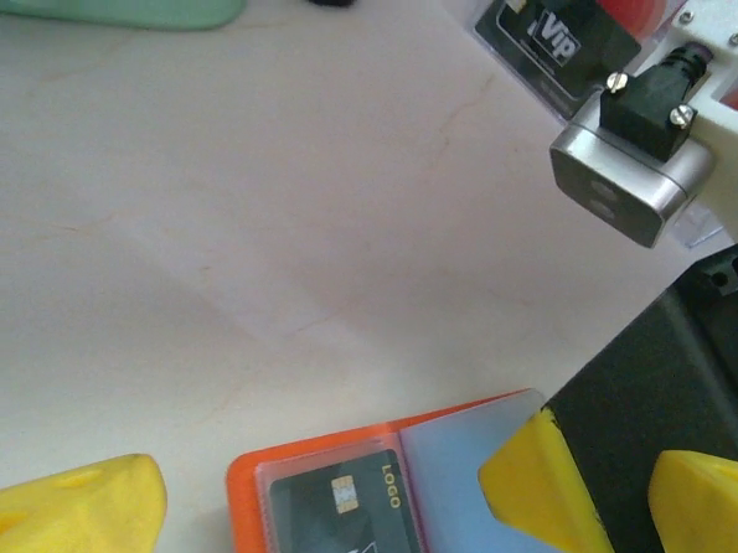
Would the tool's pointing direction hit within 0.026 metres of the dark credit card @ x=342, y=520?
nope
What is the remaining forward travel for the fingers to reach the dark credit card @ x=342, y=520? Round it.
Still 4 centimetres.
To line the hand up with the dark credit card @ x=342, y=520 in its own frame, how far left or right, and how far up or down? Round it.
The gripper should go 2 centimetres left and 6 centimetres down.
